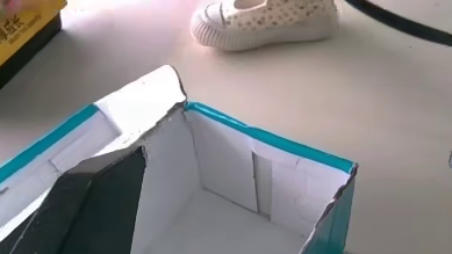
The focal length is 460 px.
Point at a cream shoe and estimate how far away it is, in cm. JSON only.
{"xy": [292, 11], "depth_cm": 46.5}
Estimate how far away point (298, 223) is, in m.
0.31
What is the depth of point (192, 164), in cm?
32.4
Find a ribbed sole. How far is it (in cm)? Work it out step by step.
Pixel: (315, 29)
Opposite edges: (190, 29), (326, 37)
Apparent size = sqrt((326 - 190)^2 + (37 - 29)^2) = 136 px
True size ≈ 14.3 cm
Distance = focal length * true size / apparent size = 460 * 14.3 / 136 = 48.4 cm
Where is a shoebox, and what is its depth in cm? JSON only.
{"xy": [228, 248], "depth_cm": 30.7}
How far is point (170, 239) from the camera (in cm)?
31.5
